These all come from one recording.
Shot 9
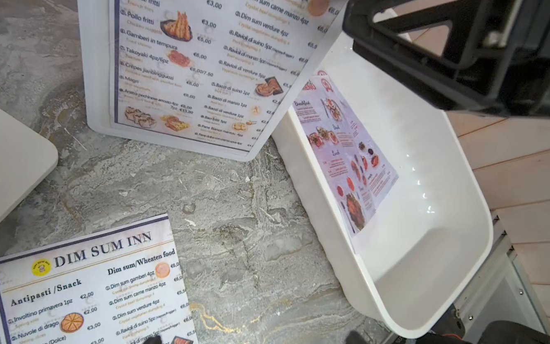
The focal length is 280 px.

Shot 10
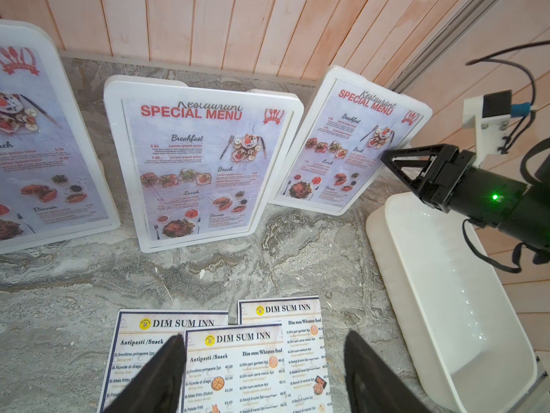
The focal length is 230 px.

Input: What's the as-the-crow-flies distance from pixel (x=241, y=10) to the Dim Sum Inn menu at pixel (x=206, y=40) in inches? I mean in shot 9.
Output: 1.2 inches
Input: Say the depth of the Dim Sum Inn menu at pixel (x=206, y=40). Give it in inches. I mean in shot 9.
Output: 7.2 inches
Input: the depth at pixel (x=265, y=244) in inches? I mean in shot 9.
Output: 12.1 inches
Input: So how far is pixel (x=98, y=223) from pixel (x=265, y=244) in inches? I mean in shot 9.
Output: 6.6 inches
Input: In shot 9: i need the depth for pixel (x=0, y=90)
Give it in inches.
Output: 8.8 inches
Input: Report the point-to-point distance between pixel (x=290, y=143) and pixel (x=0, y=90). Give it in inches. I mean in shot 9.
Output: 10.4 inches
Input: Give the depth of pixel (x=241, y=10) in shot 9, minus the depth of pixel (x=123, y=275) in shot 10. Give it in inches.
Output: -4.7 inches
